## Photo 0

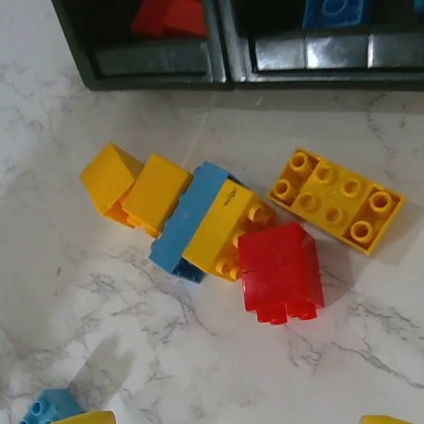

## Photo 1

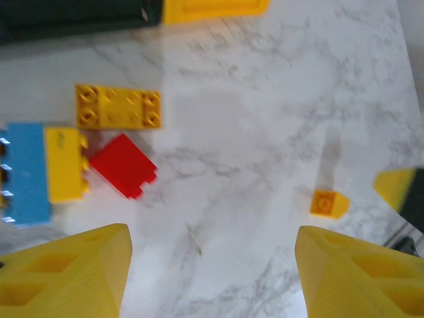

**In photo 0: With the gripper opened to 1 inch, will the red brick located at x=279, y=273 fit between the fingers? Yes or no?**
No.

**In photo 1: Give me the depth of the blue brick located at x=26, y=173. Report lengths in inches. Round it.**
6 inches.

